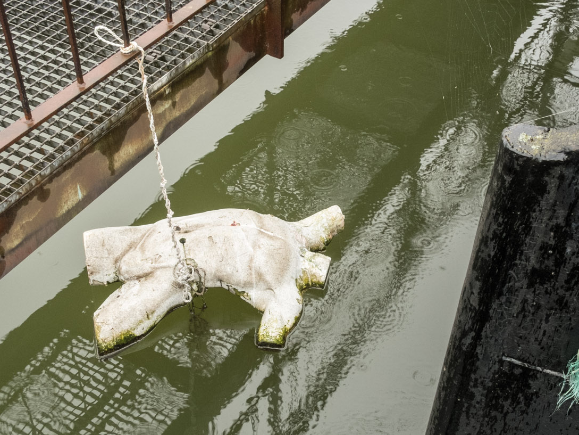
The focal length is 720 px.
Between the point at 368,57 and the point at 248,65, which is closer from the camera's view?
the point at 248,65

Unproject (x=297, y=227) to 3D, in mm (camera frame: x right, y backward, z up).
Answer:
(44, -3898, -54)

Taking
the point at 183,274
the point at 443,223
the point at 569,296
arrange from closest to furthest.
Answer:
the point at 569,296 → the point at 183,274 → the point at 443,223

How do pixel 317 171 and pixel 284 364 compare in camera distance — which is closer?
pixel 284 364

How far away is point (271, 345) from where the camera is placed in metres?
3.56

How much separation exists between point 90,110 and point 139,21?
997mm

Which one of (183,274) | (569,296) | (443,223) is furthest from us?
(443,223)

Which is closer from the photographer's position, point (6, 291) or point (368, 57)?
point (6, 291)

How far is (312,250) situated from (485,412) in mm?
1494

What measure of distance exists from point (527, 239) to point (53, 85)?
2.58 m

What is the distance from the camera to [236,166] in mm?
4658

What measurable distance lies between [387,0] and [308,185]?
2.50 metres

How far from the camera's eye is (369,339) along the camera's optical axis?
369 centimetres

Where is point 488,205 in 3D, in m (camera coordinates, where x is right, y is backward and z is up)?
(0.63, -2.24, 0.04)

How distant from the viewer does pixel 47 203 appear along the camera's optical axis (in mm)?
3190

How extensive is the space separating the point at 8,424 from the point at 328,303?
1.64 m

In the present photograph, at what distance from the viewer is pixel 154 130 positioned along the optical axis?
3.40 meters

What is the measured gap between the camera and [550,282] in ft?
7.41

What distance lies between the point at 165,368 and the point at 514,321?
1859 millimetres

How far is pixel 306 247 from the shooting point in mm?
3856

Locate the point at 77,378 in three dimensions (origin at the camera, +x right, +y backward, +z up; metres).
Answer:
(-1.03, -3.58, -0.78)

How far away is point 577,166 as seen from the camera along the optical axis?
6.47 feet

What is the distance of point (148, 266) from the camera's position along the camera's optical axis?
11.7 feet
